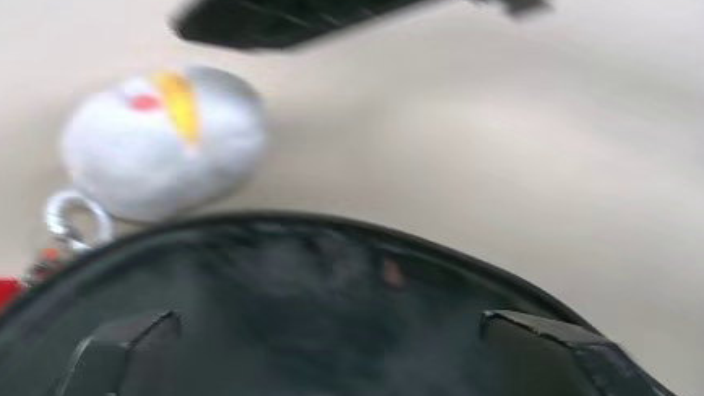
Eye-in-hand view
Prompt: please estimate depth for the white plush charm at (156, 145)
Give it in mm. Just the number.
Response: 192

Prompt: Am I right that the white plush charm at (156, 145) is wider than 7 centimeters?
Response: no

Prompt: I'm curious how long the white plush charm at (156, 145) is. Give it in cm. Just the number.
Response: 6.4

